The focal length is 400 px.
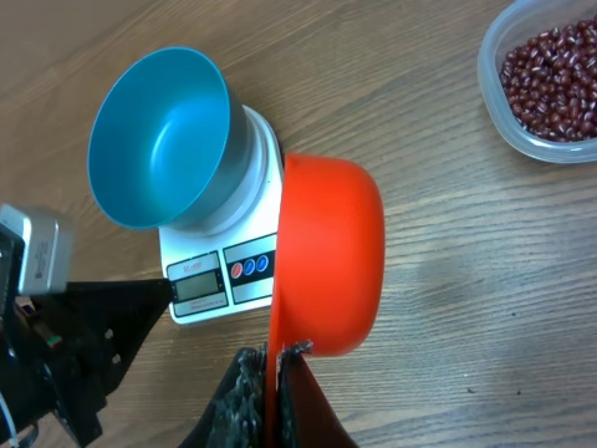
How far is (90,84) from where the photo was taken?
56.9 centimetres

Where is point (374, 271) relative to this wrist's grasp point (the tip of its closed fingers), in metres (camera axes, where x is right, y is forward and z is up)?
(0.024, 0.007, 0.022)

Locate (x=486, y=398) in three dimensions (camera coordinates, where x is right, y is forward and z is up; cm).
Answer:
(13.7, 29.9, -12.7)

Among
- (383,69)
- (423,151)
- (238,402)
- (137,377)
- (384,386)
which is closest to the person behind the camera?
(238,402)

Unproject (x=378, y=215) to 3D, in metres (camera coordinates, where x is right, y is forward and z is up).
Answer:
(0.021, 0.106, 0.002)

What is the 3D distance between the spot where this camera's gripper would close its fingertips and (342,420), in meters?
0.279

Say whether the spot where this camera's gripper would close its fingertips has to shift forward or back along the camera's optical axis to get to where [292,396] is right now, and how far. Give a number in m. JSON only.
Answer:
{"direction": "back", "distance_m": 0.026}

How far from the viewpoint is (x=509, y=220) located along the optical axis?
0.315 meters

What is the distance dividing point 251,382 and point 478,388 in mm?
285

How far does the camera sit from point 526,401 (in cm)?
28.9

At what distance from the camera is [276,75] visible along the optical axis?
43.2cm

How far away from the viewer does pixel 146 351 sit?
0.437 m

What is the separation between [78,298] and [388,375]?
0.238 meters

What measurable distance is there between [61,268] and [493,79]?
0.284 meters

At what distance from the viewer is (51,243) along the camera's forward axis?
0.199 meters

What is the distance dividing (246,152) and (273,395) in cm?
29.4

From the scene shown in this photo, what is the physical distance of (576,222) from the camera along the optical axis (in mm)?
297

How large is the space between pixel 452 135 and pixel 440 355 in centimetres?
17.9

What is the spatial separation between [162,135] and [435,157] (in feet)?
0.896

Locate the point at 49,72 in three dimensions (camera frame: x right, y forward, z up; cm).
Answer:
(-39.9, 62.1, 24.2)

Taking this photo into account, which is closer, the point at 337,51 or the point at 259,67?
the point at 337,51

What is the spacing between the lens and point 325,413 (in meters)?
0.064

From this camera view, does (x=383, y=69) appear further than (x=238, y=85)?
No

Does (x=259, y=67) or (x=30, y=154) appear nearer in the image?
(x=259, y=67)

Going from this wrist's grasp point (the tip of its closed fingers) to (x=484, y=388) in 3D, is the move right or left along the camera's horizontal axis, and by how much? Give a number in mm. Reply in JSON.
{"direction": "right", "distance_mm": 141}

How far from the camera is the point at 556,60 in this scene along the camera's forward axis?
280mm

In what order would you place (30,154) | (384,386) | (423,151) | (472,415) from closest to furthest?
(472,415)
(384,386)
(423,151)
(30,154)
